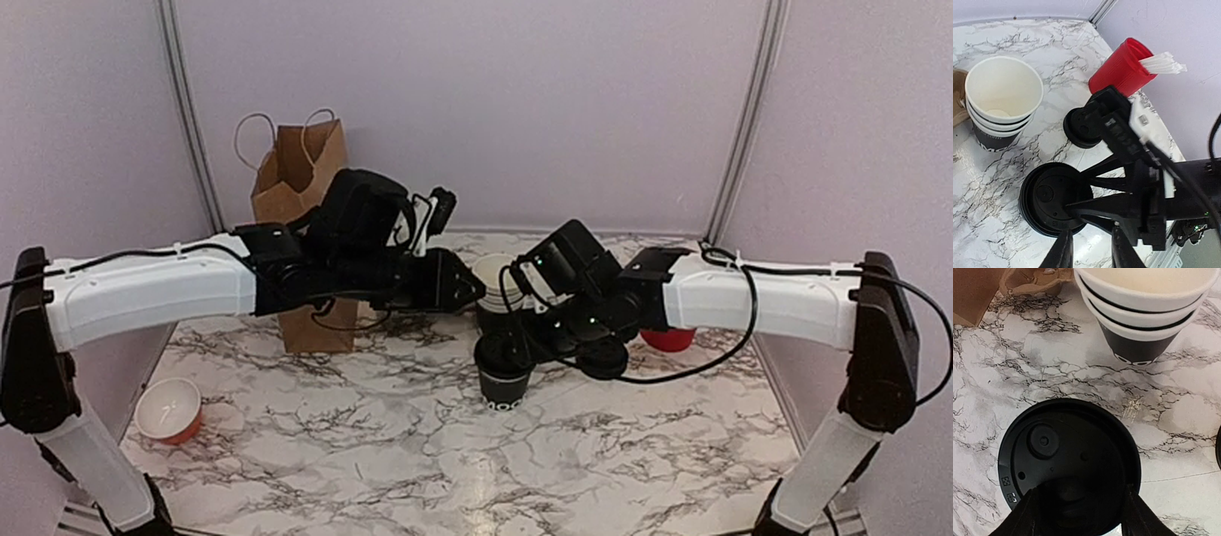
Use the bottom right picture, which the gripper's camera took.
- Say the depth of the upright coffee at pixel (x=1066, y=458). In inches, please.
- Somewhere near 3.8 inches.
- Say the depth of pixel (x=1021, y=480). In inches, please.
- Somewhere near 3.9 inches.
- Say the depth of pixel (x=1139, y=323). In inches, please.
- Somewhere near 3.9 inches.
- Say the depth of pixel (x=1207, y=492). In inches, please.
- Somewhere near 7.0 inches.
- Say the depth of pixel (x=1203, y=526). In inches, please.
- Somewhere near 6.8 inches.
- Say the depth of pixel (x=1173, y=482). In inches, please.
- Somewhere near 7.4 inches.
